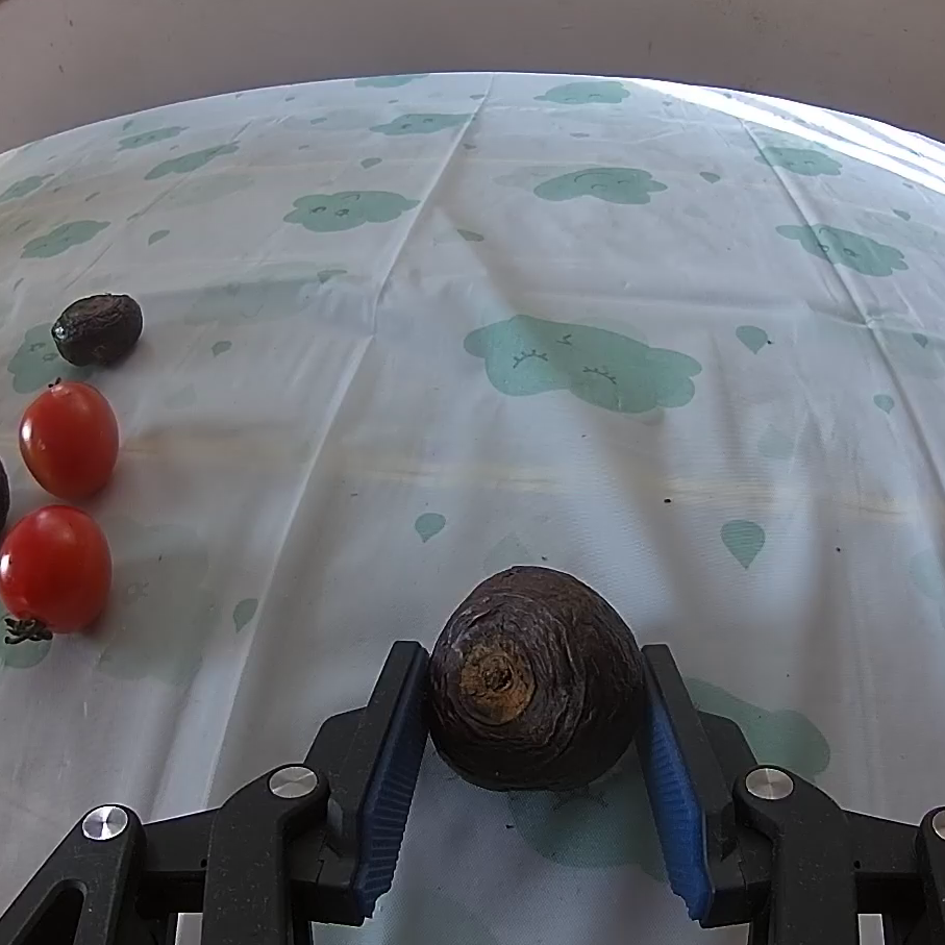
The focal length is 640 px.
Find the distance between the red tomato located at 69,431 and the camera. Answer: 0.143 meters
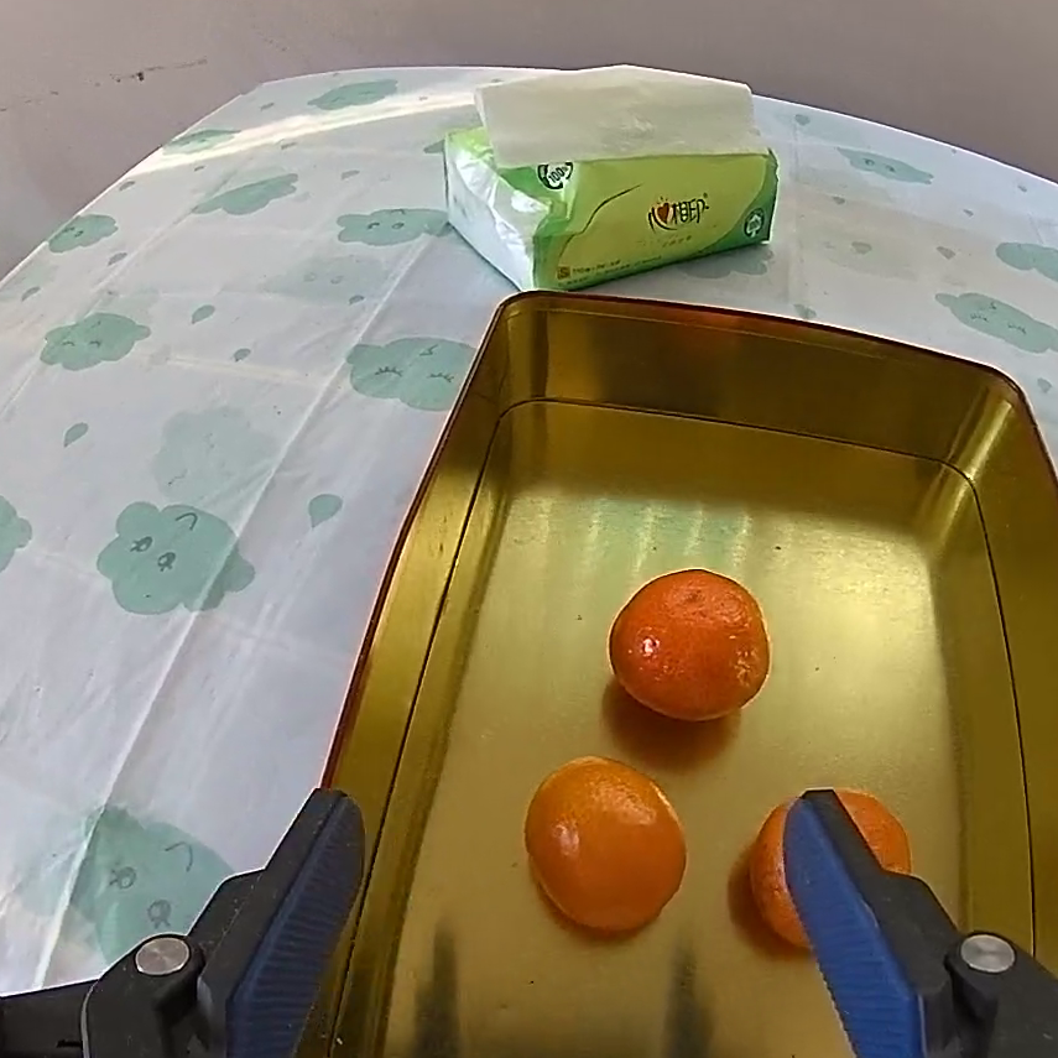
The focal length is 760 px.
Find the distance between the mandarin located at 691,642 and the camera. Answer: 0.182 meters
